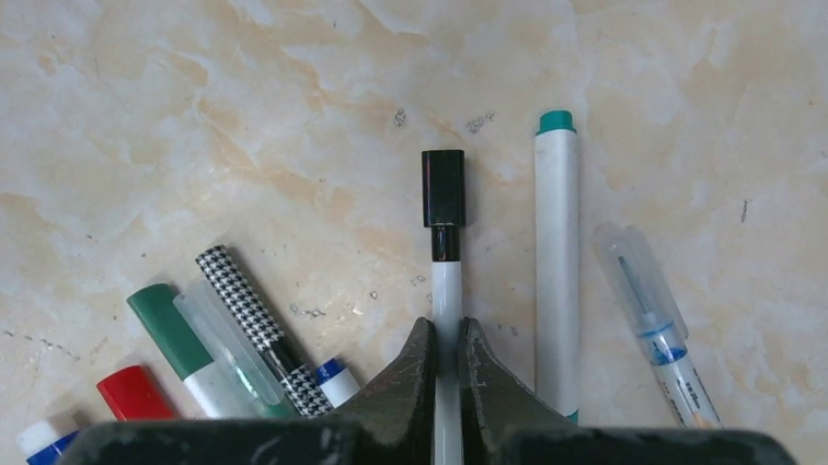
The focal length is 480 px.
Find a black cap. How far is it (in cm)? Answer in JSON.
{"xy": [443, 161], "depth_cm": 13.9}
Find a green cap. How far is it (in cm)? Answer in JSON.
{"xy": [169, 330], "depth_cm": 14.3}
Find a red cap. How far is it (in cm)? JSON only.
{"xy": [130, 393], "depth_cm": 14.5}
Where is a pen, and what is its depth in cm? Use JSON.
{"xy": [623, 254], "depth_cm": 15.2}
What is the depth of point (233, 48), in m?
0.150
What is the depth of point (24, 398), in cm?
15.1
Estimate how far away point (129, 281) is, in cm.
15.1
